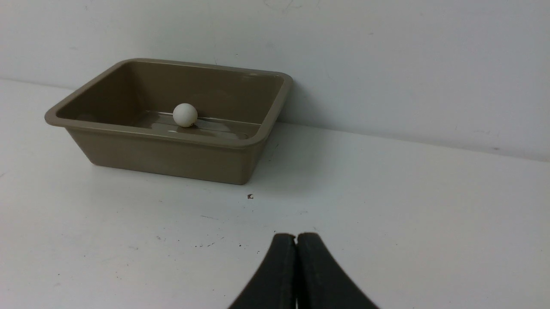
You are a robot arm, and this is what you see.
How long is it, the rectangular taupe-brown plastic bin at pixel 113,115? 308 mm
